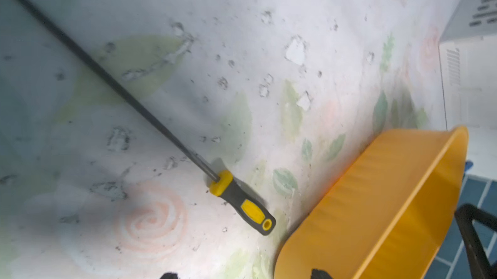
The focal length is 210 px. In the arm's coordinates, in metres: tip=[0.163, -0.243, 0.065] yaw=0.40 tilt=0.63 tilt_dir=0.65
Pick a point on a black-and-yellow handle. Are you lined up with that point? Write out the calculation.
Black-and-yellow handle: at (224, 188)
Going straight down, the gripper lands at: (199, 213)
Gap right in the image ~ 0.014 m
Gap up in the image ~ 0.017 m
Image right, in the arm's axes = (cos(yaw), sin(yaw)) = (cos(0.40), sin(0.40)) = (0.921, 0.389)
Image up, in the arm's axes = (-sin(yaw), cos(yaw)) = (-0.389, 0.921)
Move = gap right * image right + gap up * image up = 0.014 * (0.921, 0.389) + 0.017 * (-0.389, 0.921) = (0.006, 0.021) m
Goal = tip + move = (0.163, -0.243) + (0.006, 0.021) = (0.169, -0.222) m
Distance to move = sqrt(0.006**2 + 0.021**2) = 0.022 m
Lined up (within 0.02 m)? 0.022 >= 0.02, so no
